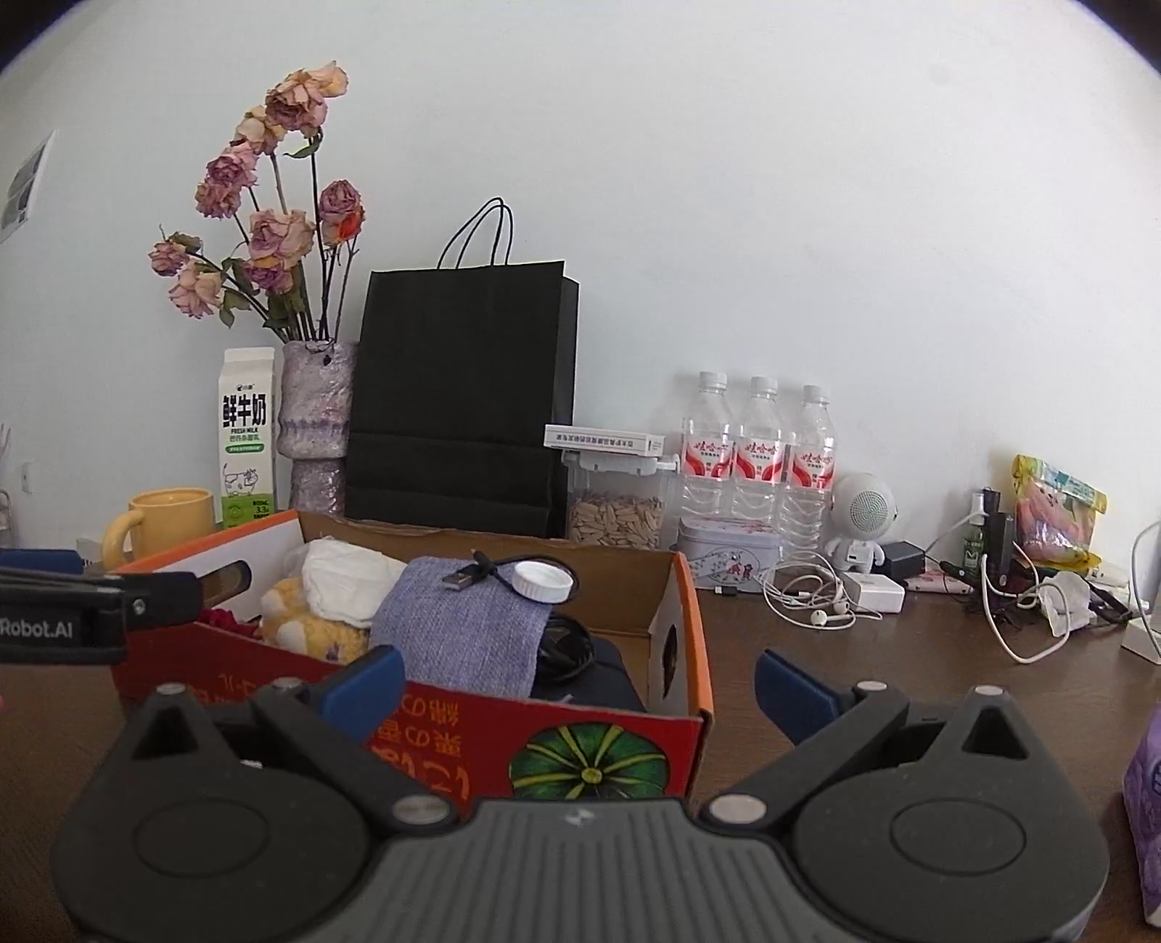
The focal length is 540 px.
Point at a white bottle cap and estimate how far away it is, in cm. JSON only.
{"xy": [538, 581], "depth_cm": 25.8}
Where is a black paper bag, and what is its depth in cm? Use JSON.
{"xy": [465, 368], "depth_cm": 56.0}
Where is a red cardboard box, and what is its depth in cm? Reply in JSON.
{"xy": [465, 744], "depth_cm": 18.5}
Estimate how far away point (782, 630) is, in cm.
43.6
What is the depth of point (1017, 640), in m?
0.409
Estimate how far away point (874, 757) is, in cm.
7.1
